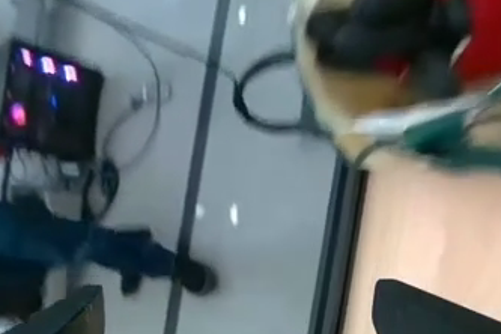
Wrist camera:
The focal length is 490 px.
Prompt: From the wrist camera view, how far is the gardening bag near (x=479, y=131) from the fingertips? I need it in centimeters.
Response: approx 18 centimeters

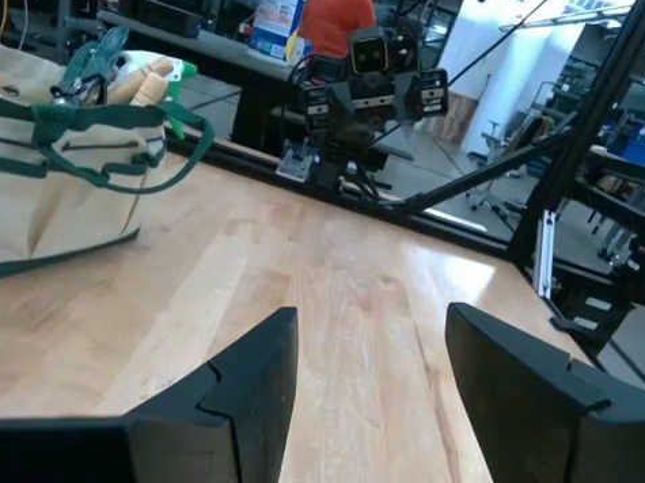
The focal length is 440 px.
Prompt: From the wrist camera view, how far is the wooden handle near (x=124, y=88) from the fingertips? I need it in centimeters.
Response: approx 34 centimeters

